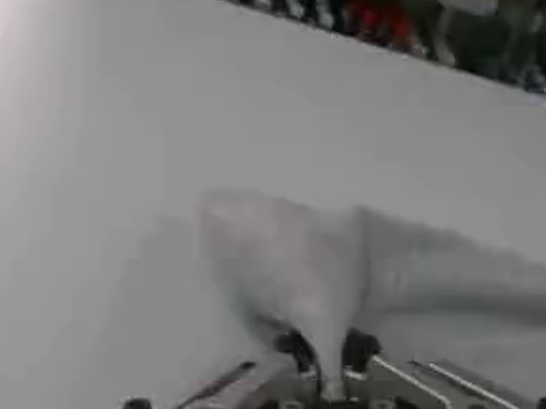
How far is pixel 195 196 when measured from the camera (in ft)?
1.034

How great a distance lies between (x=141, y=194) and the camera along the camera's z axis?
304 millimetres

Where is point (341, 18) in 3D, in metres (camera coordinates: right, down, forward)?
(0.149, -0.406, 1.355)

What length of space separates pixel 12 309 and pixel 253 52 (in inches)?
12.42

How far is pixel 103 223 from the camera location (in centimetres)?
27.9

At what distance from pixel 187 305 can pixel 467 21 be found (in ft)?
4.531

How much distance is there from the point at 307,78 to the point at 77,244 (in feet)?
0.876

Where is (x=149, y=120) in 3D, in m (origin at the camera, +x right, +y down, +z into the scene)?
(-0.071, -0.048, 0.363)

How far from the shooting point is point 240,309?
25.8cm

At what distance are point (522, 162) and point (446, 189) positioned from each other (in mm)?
108

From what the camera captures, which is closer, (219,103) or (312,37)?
(219,103)

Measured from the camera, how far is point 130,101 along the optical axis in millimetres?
372

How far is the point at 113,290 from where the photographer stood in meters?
0.248

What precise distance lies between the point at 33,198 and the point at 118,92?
0.121 m

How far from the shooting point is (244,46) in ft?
1.610

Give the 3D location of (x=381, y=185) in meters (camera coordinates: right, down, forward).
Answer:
(0.066, -0.012, 0.380)

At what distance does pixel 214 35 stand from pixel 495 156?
23.6 centimetres

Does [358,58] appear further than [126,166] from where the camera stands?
Yes

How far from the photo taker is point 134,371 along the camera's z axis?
0.724 ft

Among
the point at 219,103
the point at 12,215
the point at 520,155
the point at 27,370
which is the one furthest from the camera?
the point at 520,155

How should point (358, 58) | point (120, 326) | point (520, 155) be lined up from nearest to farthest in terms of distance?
point (120, 326), point (520, 155), point (358, 58)

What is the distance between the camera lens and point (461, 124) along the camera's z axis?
1.634 feet
